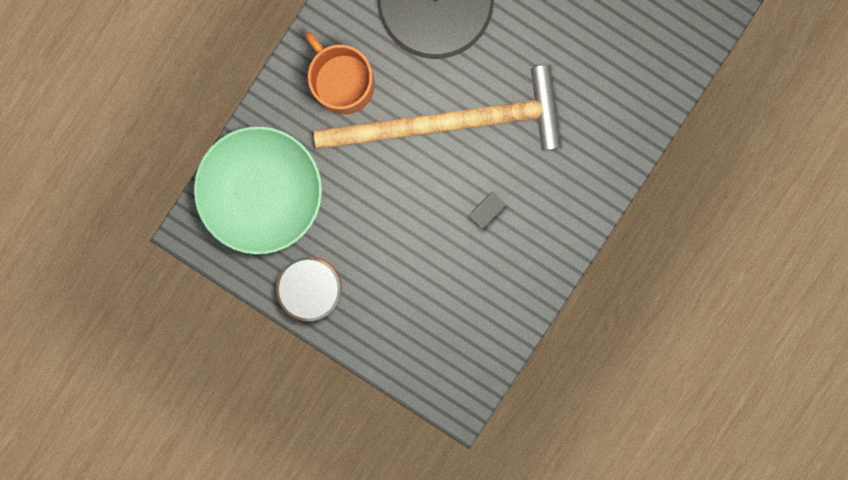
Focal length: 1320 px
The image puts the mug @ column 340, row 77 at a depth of 1.76 m.
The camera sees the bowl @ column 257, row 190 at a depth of 1.77 m.
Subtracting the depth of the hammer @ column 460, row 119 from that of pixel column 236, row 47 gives 0.90 m.
